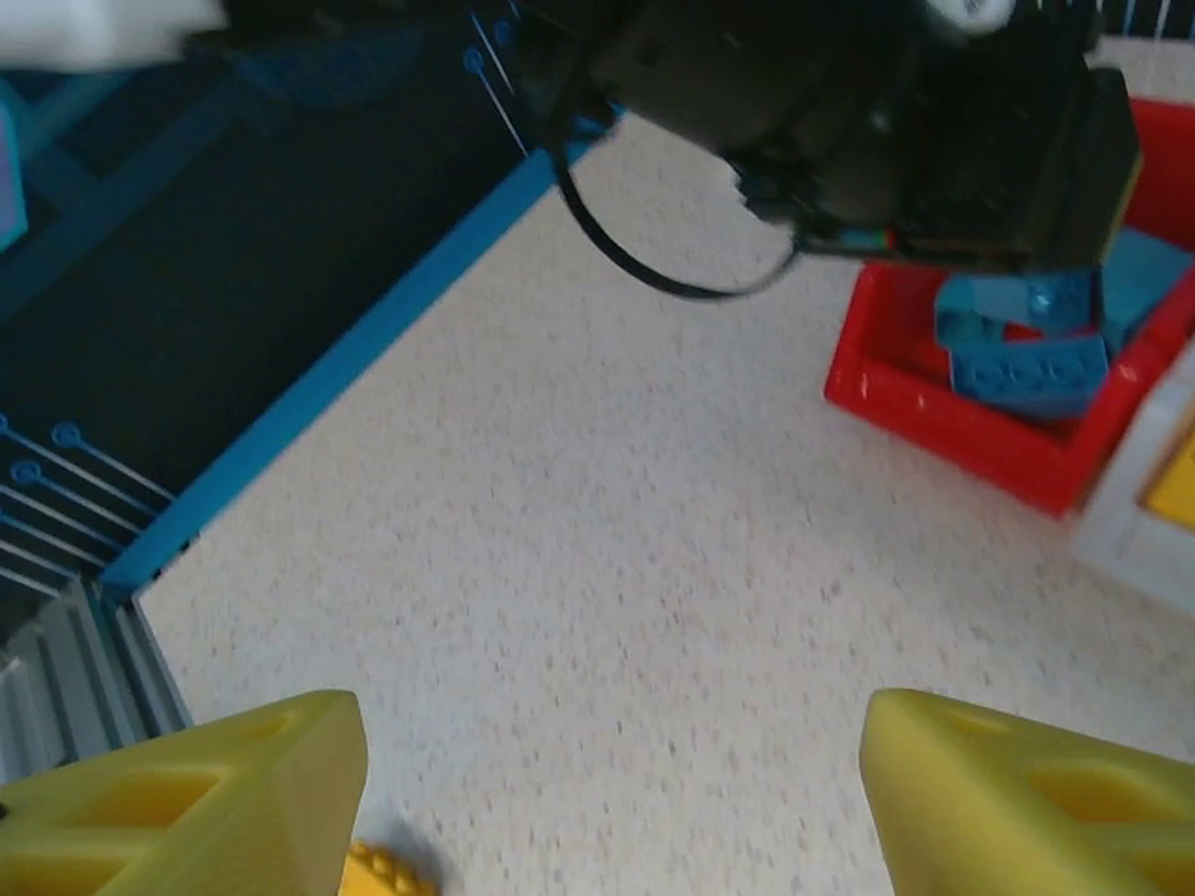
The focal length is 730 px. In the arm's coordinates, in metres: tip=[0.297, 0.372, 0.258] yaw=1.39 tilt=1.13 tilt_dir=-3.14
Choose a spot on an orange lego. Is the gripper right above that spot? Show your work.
Orange lego: pixel (383, 868)
Where the gripper would land: below the image
Error right in the image ≈ -0.194 m
Error up in the image ≈ 0.016 m
Image right, in the arm's axes = (cos(yaw), sin(yaw)) = (cos(1.39), sin(1.39)) = (0.180, 0.984)
Image up, in the arm's axes = (-sin(yaw), cos(yaw)) = (-0.984, 0.180)
Move = error right · image right + error up · image up = -0.194 · (0.180, 0.984) + 0.016 · (-0.984, 0.180) = (-0.051, -0.188) m
New position = tip + move = (0.297, 0.372) + (-0.051, -0.188) = (0.246, 0.184) m
Distance to move = √((-0.051)² + (-0.188)²) = 0.195 m
Lined up (within 0.02 m)? 0.195 ≥ 0.02, so no
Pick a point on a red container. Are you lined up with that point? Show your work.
Red container: pixel (971, 420)
Where the gripper would land: below the image
Error right in the image ≈ 0.092 m
Error up in the image ≈ 0.171 m
Image right, in the arm's axes = (cos(yaw), sin(yaw)) = (cos(1.39), sin(1.39)) = (0.180, 0.984)
Image up, in the arm's axes = (-sin(yaw), cos(yaw)) = (-0.984, 0.180)
Move = error right · image right + error up · image up = 0.092 · (0.180, 0.984) + 0.171 · (-0.984, 0.180) = (-0.152, 0.121) m
New position = tip + move = (0.297, 0.372) + (-0.152, 0.121) = (0.145, 0.493) m
Distance to move = √((-0.152)² + 0.121²) = 0.194 m
Lined up (within 0.02 m)? 0.194 ≥ 0.02, so no
